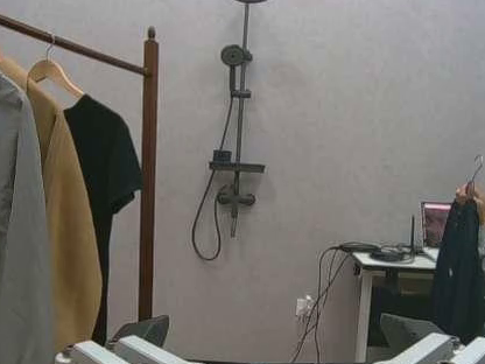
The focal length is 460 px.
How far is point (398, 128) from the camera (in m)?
2.277
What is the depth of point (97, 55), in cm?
128.6
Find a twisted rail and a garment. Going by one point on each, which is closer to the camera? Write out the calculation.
Twisted rail: pixel (47, 36), depth ≈ 108.0 cm
Garment: pixel (457, 271), depth ≈ 148.7 cm
Depths: 108.0 < 148.7
Closer to the camera: twisted rail
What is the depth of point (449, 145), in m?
2.276
